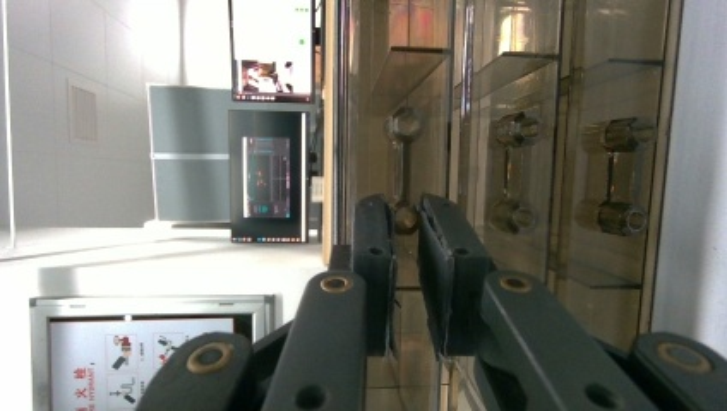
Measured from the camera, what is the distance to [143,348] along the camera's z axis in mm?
1312

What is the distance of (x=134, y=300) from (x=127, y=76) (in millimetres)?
2427

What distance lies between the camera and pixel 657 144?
11.8 centimetres

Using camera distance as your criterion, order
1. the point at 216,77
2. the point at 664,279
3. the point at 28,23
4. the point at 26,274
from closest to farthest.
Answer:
1. the point at 664,279
2. the point at 26,274
3. the point at 28,23
4. the point at 216,77

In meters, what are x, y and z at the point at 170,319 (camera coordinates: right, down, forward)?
(-0.686, 0.403, 1.311)

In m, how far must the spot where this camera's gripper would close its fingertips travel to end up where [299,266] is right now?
1.303

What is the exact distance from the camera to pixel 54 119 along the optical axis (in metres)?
2.435

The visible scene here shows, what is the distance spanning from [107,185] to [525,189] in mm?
3331

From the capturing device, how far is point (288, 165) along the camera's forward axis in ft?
5.453

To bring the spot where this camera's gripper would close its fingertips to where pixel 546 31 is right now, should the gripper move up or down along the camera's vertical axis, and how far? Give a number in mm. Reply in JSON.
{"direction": "up", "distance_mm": 60}

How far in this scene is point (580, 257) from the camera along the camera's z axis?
0.119 meters

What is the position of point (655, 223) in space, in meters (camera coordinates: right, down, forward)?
(0.096, 0.006, 0.121)

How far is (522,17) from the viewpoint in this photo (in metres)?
0.111

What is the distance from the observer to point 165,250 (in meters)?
1.620

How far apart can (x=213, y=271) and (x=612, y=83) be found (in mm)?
1397

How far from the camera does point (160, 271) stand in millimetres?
1313

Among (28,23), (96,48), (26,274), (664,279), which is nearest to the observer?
(664,279)

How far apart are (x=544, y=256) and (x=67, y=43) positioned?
133.05 inches

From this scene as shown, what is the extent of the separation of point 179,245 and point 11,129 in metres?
1.432

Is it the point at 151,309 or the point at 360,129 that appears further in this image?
the point at 151,309

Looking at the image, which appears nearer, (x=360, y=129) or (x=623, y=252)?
(x=360, y=129)

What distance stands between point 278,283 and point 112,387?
0.689m

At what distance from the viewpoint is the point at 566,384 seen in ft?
0.159

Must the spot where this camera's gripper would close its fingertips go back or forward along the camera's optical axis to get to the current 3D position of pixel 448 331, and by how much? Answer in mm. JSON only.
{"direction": "back", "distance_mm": 35}

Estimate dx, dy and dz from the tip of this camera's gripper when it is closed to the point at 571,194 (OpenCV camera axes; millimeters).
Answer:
(56, -11, 3)

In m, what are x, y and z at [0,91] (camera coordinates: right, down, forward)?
(-2.083, -0.656, 2.126)

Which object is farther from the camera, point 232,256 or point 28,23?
point 28,23
